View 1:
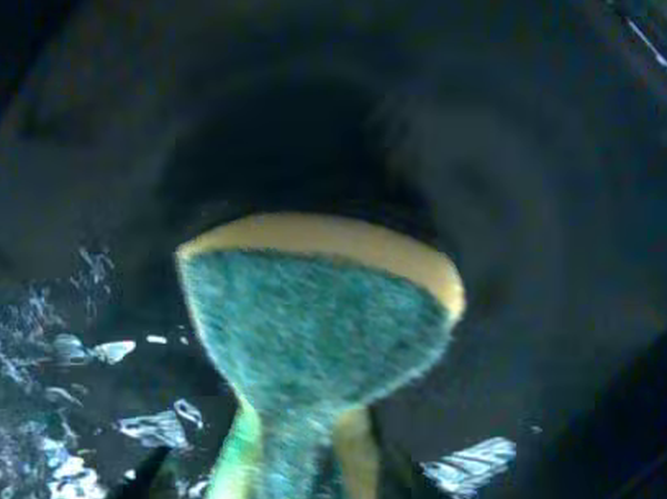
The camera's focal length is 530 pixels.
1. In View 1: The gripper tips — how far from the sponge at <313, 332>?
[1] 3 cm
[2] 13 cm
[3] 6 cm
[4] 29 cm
1
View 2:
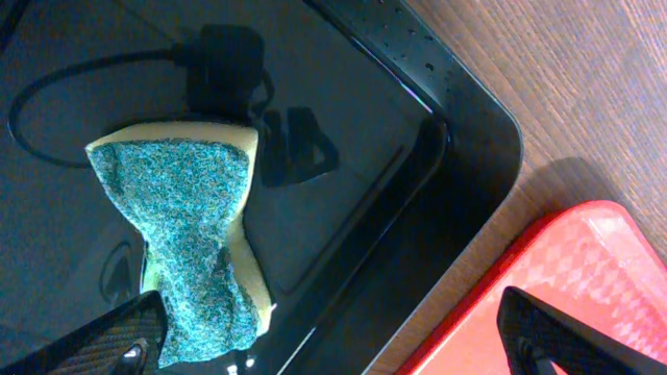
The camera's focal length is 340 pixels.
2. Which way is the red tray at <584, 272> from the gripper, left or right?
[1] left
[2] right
2
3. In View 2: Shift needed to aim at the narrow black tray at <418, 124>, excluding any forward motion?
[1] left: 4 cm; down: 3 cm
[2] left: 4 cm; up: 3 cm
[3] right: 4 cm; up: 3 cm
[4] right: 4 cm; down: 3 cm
3
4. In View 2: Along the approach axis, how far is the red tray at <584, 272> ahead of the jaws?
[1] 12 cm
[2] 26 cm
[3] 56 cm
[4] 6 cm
1
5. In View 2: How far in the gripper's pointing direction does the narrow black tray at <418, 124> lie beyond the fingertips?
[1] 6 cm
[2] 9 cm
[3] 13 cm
2
